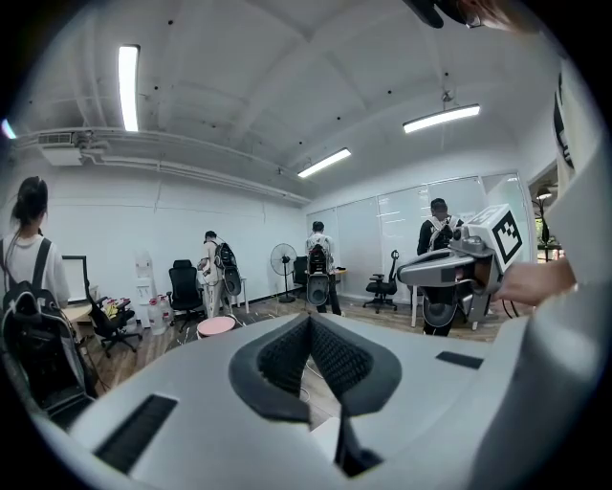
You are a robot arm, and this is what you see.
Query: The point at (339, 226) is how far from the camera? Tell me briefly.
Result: Depth: 3.62 m.
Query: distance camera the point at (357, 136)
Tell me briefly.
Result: About 2.54 m.
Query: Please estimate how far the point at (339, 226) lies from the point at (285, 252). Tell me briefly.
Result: approx 1.52 m
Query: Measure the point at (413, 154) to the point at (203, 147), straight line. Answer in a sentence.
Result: That's roughly 4.42 m.
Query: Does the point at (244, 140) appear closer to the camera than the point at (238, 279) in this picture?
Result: Nope.
